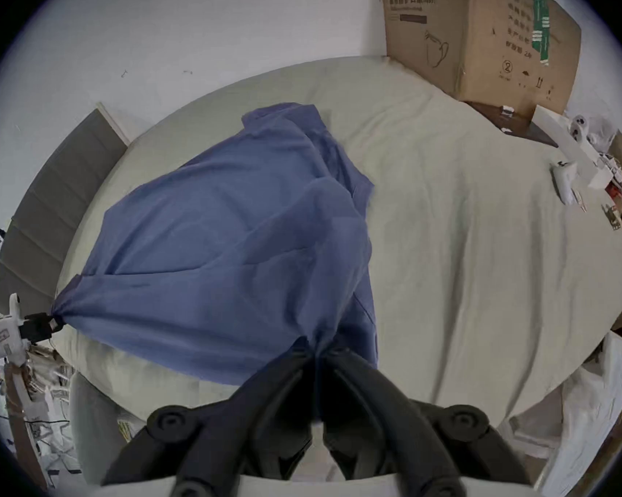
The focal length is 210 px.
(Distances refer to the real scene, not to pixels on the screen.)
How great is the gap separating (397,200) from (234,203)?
204 millimetres

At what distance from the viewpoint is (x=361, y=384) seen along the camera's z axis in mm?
62

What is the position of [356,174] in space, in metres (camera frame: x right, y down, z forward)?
(0.057, -0.093, 0.245)

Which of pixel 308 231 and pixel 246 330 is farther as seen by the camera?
pixel 308 231

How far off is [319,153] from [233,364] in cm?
26.9

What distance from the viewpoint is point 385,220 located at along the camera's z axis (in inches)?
8.39

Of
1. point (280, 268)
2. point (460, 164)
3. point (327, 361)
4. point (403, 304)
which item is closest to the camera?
point (327, 361)

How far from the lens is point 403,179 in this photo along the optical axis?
0.778 feet

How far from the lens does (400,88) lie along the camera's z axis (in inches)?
15.27

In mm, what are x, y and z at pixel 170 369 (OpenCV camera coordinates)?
(-165, 140, 176)

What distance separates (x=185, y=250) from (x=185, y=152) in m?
0.333

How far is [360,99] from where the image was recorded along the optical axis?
37.2 centimetres

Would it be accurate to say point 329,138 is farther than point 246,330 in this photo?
Yes

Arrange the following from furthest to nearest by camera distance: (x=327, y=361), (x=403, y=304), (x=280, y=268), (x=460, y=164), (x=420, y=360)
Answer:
(x=460, y=164), (x=280, y=268), (x=403, y=304), (x=420, y=360), (x=327, y=361)

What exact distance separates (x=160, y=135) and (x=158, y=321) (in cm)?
78.9

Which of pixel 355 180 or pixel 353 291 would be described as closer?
pixel 353 291

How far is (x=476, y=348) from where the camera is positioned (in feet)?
0.430

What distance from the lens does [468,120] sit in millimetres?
290

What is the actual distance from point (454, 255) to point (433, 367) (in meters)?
0.110

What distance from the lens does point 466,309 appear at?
151 millimetres

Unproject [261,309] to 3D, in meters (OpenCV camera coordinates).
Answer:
(-0.046, 0.056, 0.181)

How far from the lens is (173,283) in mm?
218

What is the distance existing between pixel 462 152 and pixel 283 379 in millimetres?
367
